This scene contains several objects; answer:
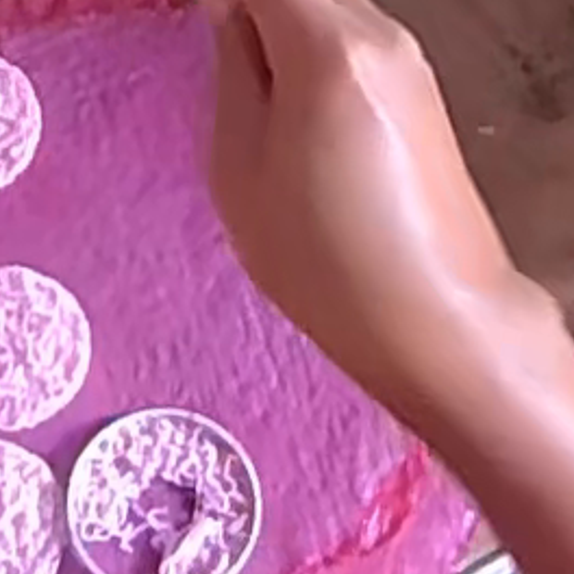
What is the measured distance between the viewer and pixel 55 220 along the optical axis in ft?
2.23

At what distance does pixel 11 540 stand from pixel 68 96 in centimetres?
23.4

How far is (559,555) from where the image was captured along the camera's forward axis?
381 millimetres

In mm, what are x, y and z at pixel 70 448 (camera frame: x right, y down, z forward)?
(-102, 76, 633)

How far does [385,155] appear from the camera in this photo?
34.4cm

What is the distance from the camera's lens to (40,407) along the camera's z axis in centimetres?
63.7

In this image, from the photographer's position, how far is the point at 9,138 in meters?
0.69

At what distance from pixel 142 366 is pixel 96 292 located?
4.5 cm

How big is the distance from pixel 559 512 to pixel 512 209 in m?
0.37

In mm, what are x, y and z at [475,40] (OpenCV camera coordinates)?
(104, -137, 754)

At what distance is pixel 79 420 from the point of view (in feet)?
2.10

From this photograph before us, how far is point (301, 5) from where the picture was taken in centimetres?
34.3

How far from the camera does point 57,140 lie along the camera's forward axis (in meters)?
0.69

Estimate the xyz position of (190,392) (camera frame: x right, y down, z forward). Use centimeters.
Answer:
(-4.7, 5.1, 65.5)

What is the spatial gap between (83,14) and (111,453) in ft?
0.81

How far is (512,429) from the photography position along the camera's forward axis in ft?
1.18

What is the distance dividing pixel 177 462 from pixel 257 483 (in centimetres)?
3.9

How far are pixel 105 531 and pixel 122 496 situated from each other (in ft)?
0.06
